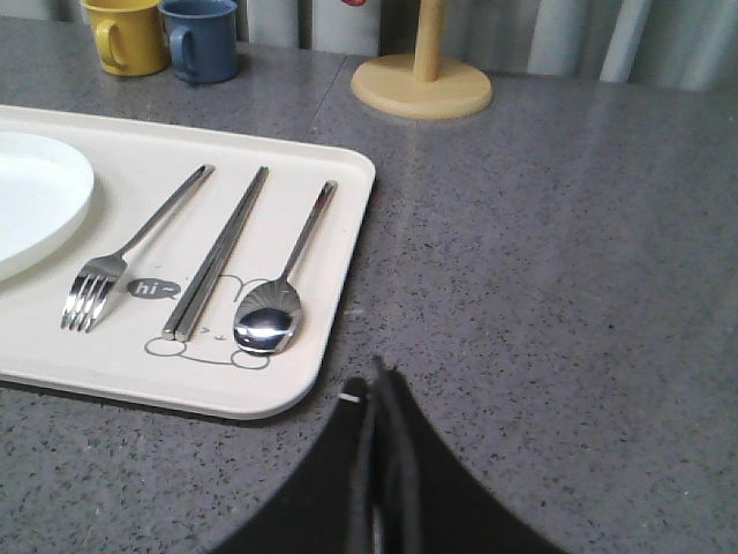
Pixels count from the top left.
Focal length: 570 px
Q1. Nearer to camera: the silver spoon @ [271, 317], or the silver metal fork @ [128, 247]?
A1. silver spoon

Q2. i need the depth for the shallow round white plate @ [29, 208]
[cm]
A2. 39.5

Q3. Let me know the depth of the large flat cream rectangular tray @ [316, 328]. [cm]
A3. 32.3

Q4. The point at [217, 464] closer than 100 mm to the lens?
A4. No

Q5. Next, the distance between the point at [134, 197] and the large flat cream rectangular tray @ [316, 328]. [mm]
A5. 190

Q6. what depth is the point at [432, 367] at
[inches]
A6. 12.2

